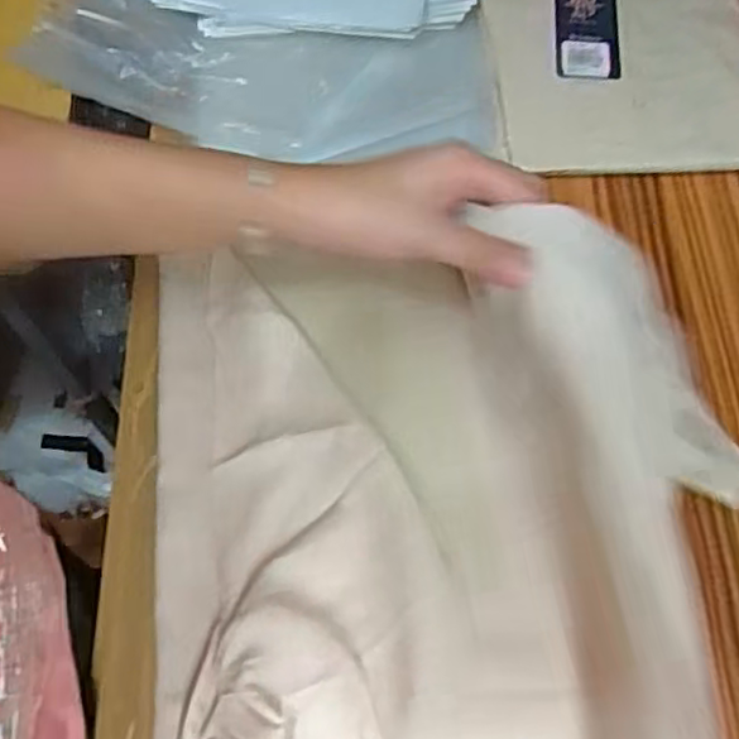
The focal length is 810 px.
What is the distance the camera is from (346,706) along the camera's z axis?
0.438m

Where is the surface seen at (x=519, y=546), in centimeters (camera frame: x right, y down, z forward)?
(8.6, 10.2, 48.3)

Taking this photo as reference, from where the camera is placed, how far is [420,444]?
503 mm

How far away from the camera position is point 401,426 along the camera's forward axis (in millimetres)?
507

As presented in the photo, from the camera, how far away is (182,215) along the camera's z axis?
1.206 ft

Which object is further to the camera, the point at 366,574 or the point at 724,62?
the point at 724,62

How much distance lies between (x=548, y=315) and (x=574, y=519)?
0.137m

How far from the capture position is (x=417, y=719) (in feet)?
1.473

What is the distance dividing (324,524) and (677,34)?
45.7cm

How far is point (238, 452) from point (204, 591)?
0.269 ft

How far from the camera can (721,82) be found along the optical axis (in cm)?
60.1

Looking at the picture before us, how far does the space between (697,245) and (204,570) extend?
1.378ft

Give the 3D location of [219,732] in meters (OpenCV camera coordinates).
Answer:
(-0.078, 0.187, 0.425)

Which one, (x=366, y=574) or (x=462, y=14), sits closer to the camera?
(x=366, y=574)

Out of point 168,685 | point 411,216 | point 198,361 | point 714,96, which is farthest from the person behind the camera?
point 714,96

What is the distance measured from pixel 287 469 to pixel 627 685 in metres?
0.217

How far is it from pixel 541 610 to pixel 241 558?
17.3 centimetres

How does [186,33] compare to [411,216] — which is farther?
[186,33]

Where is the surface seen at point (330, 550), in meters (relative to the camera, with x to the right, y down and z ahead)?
(-0.023, 0.105, 0.476)

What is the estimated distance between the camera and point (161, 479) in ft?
1.606

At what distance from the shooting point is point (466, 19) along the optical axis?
63.8 cm

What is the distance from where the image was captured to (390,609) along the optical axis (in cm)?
46.7

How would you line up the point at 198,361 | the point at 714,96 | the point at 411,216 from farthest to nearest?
the point at 714,96 → the point at 198,361 → the point at 411,216
